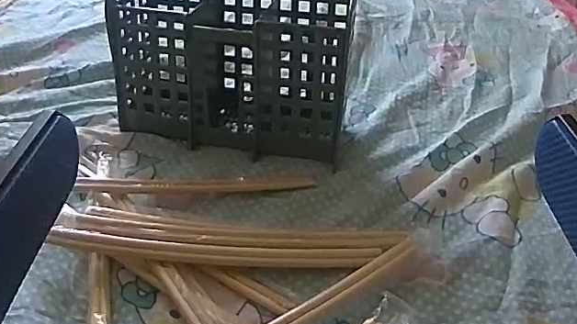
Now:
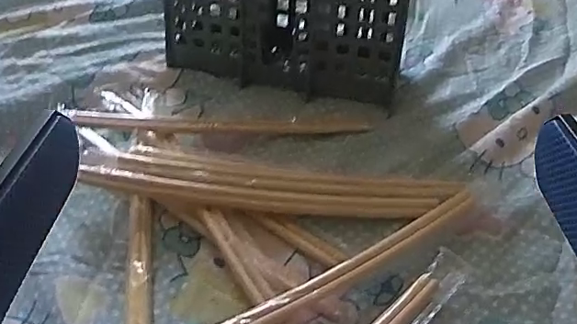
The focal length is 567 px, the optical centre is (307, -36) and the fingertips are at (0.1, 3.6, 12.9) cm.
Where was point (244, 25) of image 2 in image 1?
[192, 90]
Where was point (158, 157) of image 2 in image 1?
[114, 216]
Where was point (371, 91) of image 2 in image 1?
[315, 149]
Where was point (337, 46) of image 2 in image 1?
[281, 107]
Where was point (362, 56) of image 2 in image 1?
[305, 116]
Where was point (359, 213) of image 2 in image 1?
[307, 264]
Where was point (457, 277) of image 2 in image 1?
[402, 320]
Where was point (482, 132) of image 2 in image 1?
[424, 183]
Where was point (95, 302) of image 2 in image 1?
out of view
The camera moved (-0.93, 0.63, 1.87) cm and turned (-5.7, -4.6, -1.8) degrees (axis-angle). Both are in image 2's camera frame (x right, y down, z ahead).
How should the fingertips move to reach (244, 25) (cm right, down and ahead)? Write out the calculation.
Same point in image 1: (192, 90)
Lens distortion: small
Corrected for the turn = (192, 90) rotated by (5.7, 4.6, 1.8) degrees = (237, 28)
Parallax in x = 237 − 244 = -7 px, too small to triangulate
Estimated depth ≈ 38.7 cm
Right of the camera = (x − centre x) × depth / focal length = (244 − 307) × 38.7 / 567 = -4.3 cm
Down from the camera = (y − centre y) × depth / focal length = (25 − (-36)) × 38.7 / 567 = 4.2 cm
Offset = (right, down, depth) − fingertips = (-4.3, 4.2, 38.7) − (0.1, 3.6, 12.9) = (-4.4, 0.6, 25.8) cm
Between the fingers? no
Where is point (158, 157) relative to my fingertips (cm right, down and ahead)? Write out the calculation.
Same point in image 1: (114, 216)
Lens distortion: too large to triangulate
Estimated depth ≈ 29.2 cm
Right of the camera ≈ -8.2 cm
Down from the camera ≈ 10.7 cm
Offset = (right, down, depth) − fingertips = (-8.2, 10.7, 29.2) − (0.1, 3.6, 12.9) = (-8.3, 7.1, 16.3) cm
Between the fingers? no
